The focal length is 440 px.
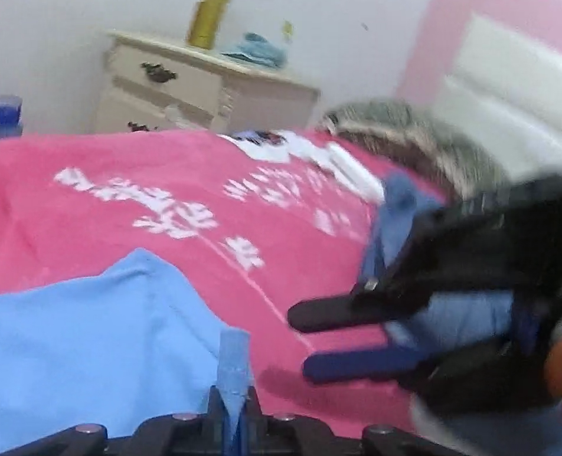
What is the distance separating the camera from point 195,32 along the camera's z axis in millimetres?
1243

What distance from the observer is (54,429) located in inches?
5.20

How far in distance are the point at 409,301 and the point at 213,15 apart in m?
1.274

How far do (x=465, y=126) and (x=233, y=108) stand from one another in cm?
56.2

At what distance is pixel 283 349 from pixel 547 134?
91.9cm

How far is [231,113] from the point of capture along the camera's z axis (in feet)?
3.503

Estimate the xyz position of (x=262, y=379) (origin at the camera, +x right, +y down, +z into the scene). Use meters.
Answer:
(-0.008, 0.074, 0.206)

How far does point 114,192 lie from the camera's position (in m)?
0.320

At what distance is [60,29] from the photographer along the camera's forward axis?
109.5 centimetres

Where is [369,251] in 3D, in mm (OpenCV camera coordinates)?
(74, 18, 364)

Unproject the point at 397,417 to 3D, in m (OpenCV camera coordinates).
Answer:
(0.064, 0.097, 0.212)

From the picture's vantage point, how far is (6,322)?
0.544ft

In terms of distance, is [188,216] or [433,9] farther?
[433,9]

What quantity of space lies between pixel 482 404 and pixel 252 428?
0.120m

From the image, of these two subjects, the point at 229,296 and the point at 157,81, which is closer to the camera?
the point at 229,296

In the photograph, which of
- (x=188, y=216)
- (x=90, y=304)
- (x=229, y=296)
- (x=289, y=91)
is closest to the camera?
(x=90, y=304)

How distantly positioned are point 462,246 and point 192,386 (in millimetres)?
122

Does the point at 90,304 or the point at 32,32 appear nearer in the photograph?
the point at 90,304

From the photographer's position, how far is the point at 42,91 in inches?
45.23

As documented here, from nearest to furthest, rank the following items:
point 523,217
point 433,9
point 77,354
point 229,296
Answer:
1. point 523,217
2. point 77,354
3. point 229,296
4. point 433,9

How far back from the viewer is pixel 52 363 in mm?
158

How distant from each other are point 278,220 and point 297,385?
0.189 metres

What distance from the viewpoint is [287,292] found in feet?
0.927
